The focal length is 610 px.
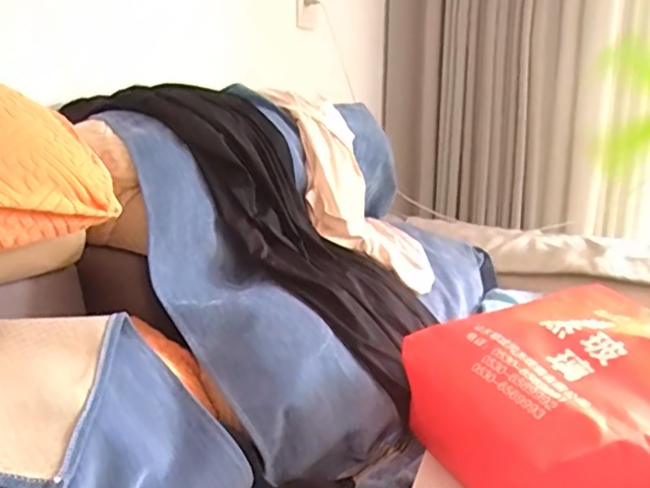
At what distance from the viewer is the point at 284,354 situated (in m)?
0.805

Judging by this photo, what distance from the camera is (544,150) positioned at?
1914 mm

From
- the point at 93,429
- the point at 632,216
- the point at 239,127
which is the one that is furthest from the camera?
the point at 632,216

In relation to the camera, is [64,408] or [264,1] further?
[264,1]

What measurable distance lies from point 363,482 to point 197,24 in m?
1.068

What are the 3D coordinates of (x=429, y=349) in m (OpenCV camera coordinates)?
(0.136, 0.138, 0.793)

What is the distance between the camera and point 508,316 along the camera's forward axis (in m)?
0.830

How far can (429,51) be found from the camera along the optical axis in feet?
6.756

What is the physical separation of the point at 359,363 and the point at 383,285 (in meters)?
0.222

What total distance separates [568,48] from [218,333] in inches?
61.46

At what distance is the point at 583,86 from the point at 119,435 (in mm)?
1670

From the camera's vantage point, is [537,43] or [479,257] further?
[537,43]

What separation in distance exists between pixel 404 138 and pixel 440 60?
28.9cm

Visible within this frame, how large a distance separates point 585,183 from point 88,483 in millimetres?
1664

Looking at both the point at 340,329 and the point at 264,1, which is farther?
the point at 264,1

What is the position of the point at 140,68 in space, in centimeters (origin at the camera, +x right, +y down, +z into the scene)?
(-39.0, -37.1, 128.1)

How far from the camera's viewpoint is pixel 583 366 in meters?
0.721

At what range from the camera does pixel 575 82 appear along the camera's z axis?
185.0 cm

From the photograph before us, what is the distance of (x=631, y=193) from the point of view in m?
1.728

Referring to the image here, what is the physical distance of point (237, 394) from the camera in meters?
0.772

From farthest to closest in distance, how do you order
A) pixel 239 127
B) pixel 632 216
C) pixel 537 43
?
pixel 537 43
pixel 632 216
pixel 239 127

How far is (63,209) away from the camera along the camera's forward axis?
686 millimetres

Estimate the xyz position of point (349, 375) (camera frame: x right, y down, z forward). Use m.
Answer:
(0.034, 0.179, 0.822)
